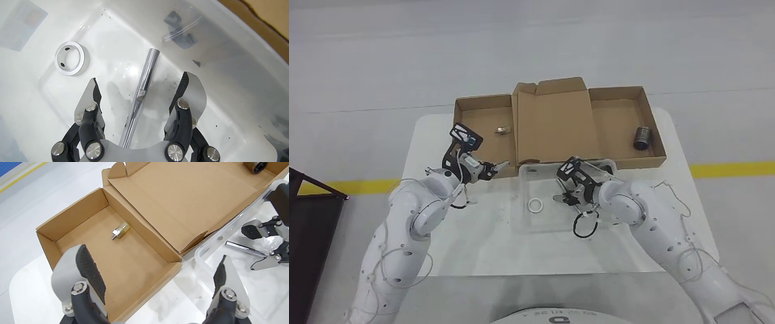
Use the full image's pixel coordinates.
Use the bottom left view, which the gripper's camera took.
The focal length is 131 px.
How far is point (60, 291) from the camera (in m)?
0.080
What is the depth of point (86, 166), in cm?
173.9
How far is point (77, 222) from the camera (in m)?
0.394
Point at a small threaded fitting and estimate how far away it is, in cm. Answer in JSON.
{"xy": [119, 231], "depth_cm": 35.3}
